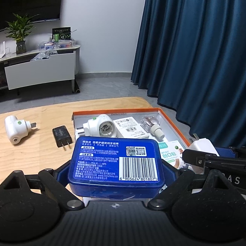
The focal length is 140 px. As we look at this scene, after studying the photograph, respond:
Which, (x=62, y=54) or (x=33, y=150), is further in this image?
(x=62, y=54)

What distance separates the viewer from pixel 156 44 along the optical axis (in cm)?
122.4

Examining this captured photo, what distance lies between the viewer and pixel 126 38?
1.396 metres

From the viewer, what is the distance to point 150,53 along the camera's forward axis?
50.46 inches

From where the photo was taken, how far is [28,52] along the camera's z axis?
2.944ft

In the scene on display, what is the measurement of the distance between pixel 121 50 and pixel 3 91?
1.380 metres

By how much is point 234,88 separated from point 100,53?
4.365 ft

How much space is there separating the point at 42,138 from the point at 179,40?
113.1cm

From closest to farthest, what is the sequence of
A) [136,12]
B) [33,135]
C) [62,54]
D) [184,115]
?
[33,135] < [62,54] < [184,115] < [136,12]

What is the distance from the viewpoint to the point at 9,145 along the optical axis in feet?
0.787

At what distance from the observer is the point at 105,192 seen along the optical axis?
109 millimetres

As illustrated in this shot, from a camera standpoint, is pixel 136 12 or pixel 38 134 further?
pixel 136 12

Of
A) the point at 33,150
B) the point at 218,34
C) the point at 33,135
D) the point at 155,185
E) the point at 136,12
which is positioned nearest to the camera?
the point at 155,185

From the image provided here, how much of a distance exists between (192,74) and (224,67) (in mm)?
295

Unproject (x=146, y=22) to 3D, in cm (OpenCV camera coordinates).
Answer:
(25.1, -102.6, 115.9)

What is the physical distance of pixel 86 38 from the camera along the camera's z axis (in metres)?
1.250

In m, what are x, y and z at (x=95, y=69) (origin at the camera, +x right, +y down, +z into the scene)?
(-0.317, -0.620, 1.529)

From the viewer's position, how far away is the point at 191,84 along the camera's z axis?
3.138 feet

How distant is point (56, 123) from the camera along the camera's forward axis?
1.067 ft

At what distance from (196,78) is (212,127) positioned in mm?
379

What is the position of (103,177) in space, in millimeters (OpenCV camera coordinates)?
(-16, 44, 109)

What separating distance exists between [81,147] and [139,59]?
1.474 metres

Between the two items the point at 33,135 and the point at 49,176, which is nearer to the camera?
the point at 49,176
